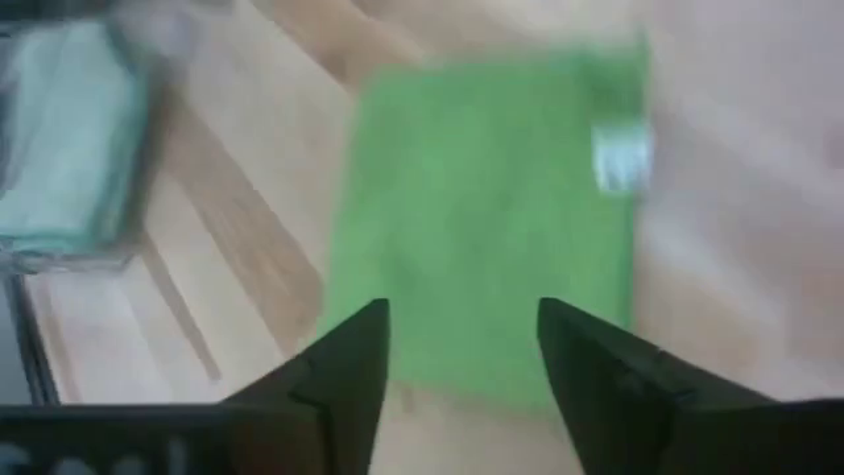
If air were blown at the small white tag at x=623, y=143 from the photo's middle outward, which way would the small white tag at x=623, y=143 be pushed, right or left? right
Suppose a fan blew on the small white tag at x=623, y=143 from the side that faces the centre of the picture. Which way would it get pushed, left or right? right
